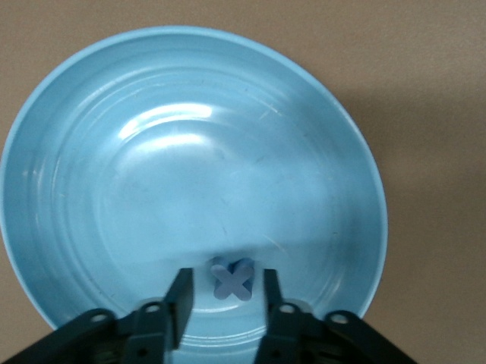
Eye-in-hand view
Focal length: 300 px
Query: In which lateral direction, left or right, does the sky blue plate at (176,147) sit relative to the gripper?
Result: left
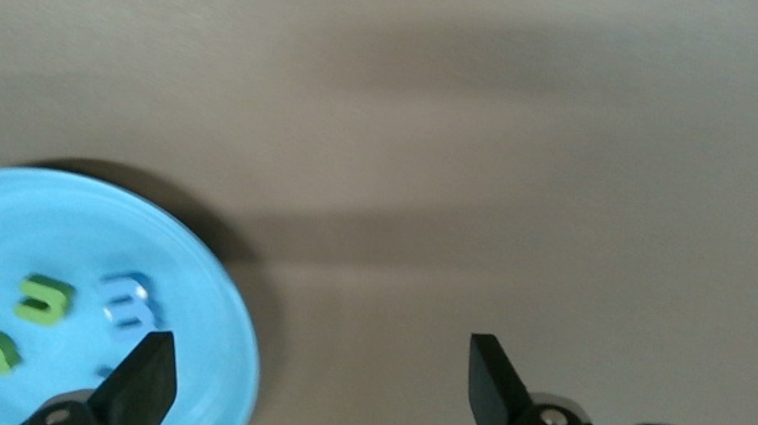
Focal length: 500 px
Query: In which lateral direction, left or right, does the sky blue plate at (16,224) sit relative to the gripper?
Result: left
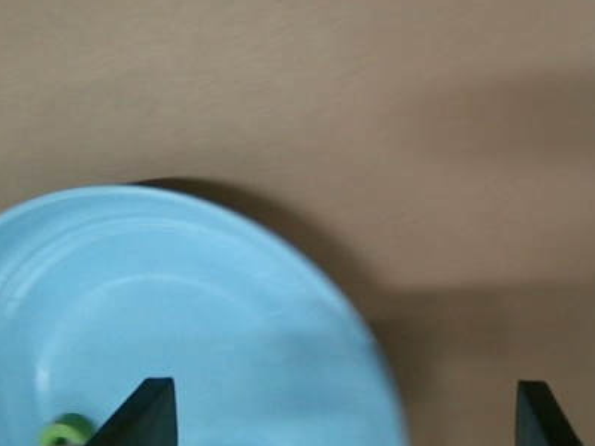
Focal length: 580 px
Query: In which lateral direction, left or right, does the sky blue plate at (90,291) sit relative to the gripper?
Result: left
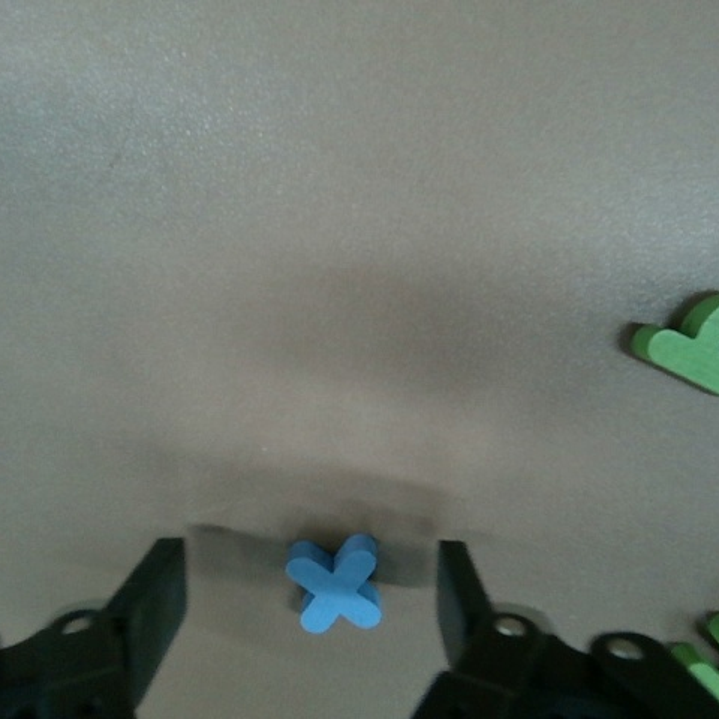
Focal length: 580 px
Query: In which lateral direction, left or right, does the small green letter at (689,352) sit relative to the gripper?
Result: right
